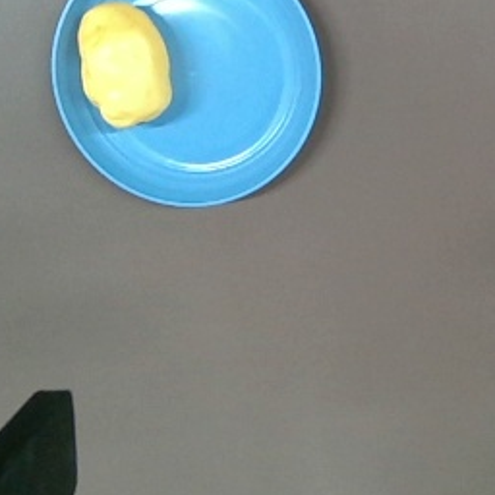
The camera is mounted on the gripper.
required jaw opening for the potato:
61 mm
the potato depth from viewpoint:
518 mm
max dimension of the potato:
87 mm
